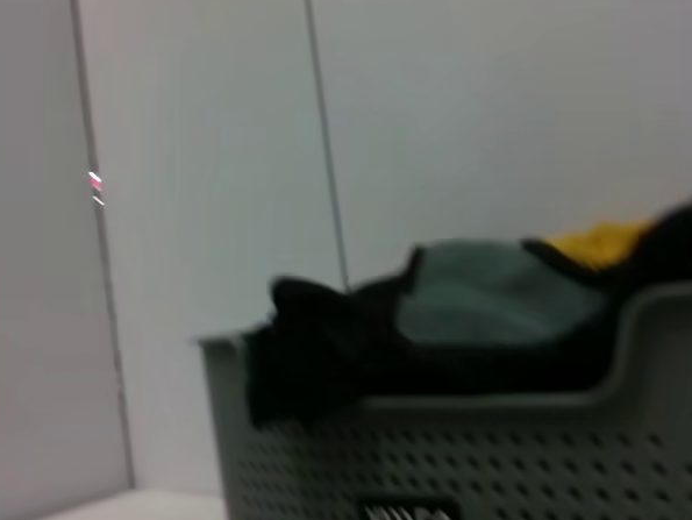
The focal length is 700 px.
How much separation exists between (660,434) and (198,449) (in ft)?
2.374

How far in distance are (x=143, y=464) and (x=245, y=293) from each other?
12.19 inches

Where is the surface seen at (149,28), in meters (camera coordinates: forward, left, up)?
(0.881, 0.244, 0.287)

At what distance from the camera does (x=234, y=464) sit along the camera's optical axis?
1.330 feet

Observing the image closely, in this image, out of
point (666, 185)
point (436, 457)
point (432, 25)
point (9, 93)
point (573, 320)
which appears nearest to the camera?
point (436, 457)

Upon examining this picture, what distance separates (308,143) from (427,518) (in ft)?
1.649

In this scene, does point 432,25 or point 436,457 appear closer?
point 436,457

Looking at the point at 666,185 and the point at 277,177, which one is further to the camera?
the point at 277,177

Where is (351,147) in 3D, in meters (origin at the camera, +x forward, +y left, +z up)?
(0.711, -0.006, 0.114)

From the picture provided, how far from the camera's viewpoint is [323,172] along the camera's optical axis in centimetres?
73.6

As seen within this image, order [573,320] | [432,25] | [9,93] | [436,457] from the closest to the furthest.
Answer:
[436,457], [573,320], [432,25], [9,93]

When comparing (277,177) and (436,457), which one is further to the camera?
(277,177)

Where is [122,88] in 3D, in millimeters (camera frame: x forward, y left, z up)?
(917, 288, 221)

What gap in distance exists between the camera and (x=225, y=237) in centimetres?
82.9

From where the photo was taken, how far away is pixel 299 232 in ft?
2.492

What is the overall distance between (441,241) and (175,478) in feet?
1.641

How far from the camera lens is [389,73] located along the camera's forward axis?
68.0 centimetres

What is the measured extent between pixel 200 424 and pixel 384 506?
59.3cm

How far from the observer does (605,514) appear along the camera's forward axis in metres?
0.257

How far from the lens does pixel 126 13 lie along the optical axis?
2.966 feet

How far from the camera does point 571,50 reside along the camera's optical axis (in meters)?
0.577

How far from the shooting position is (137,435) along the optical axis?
3.114 ft

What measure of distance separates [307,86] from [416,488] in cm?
52.1
